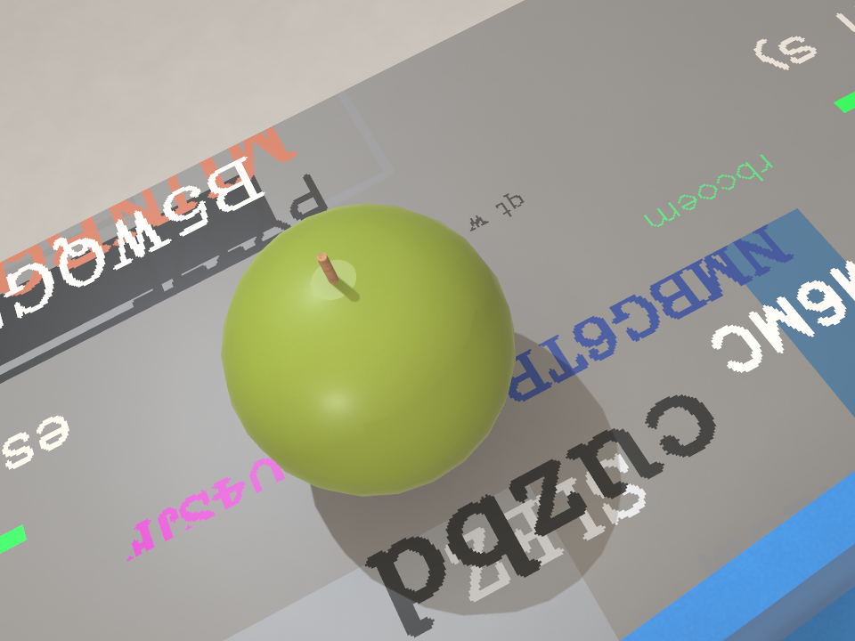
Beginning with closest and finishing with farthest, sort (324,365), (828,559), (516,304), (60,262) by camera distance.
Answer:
(828,559)
(324,365)
(516,304)
(60,262)

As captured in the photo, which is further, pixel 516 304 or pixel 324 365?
pixel 516 304

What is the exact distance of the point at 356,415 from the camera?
0.230 metres

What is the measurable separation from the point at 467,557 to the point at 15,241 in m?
1.281

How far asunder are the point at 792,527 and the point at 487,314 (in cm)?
9.0

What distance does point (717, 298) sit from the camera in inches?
11.60

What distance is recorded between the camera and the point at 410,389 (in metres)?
0.230

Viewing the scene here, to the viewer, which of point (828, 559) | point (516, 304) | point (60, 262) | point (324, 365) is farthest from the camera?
point (60, 262)

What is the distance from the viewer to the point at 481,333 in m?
0.240

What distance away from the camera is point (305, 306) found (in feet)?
0.767

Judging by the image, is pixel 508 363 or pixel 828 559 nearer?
pixel 828 559

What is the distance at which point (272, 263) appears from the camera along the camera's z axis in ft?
0.806

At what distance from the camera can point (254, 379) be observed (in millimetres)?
239

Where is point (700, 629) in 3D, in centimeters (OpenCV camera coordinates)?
(5.0, 5.7, 17.9)

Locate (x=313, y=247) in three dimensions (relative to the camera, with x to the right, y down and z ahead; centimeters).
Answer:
(-2.9, -1.8, 24.3)

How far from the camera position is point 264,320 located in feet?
0.780

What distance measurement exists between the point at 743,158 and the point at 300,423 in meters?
0.176

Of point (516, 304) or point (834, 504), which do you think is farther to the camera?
point (516, 304)

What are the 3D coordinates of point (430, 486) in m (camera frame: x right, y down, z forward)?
(0.001, 0.048, 0.283)

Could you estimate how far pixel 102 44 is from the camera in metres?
1.562

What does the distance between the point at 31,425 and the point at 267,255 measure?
12.4cm

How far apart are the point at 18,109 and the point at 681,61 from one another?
141.0 cm

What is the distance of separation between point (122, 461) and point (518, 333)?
0.131 metres
